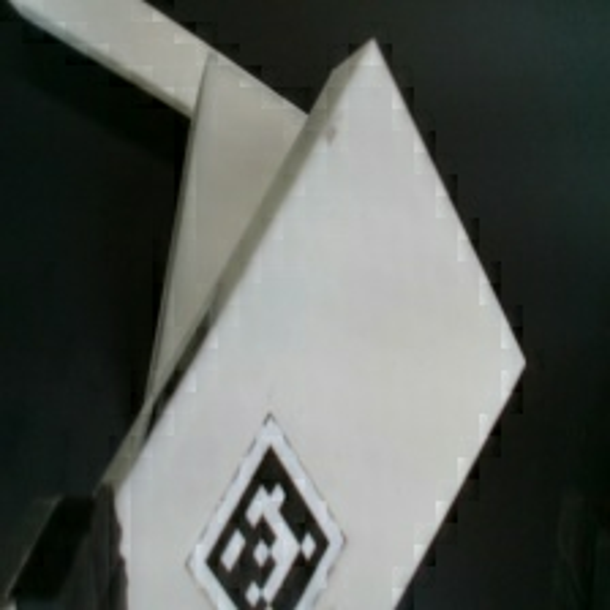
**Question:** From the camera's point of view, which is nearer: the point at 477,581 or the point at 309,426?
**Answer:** point at 309,426

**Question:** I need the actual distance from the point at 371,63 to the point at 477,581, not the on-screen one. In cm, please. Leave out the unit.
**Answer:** 28.8

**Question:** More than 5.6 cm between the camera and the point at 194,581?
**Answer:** Yes

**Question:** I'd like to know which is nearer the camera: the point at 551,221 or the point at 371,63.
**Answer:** point at 371,63

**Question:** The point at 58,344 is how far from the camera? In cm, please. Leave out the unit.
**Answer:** 23.6

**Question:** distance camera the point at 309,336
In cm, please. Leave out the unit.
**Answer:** 9.2

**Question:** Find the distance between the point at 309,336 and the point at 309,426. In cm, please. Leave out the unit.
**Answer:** 1.1

